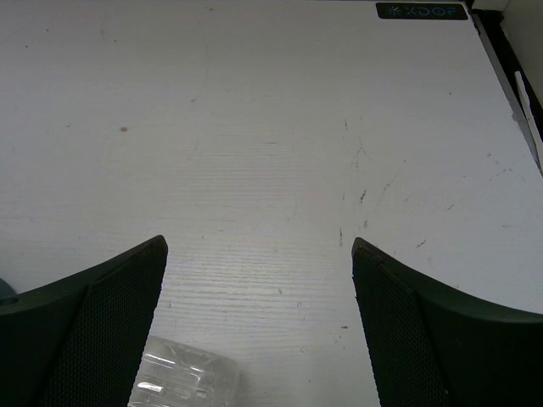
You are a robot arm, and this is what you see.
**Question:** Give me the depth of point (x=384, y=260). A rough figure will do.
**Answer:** 11 cm

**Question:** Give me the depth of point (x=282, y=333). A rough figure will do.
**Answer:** 23 cm

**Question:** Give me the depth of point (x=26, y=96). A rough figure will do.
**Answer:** 34 cm

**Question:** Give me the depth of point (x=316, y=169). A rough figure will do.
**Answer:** 30 cm

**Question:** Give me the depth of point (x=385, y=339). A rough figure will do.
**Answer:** 10 cm

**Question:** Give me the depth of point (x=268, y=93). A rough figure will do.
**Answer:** 34 cm

